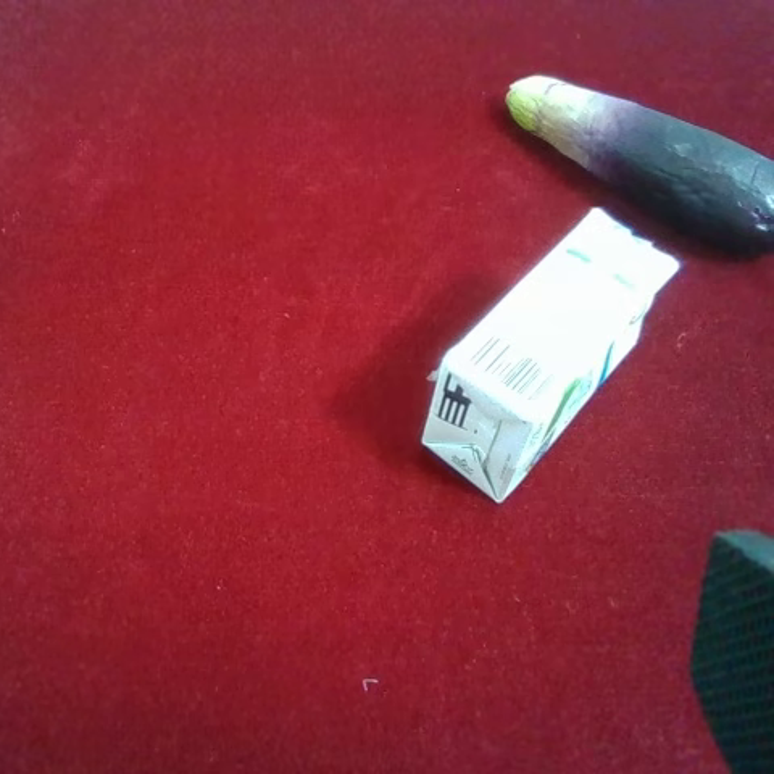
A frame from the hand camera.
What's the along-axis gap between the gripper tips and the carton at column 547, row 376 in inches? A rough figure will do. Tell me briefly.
Still 9 in.
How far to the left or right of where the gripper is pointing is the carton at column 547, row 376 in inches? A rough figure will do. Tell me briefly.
From here, 4 in to the right.
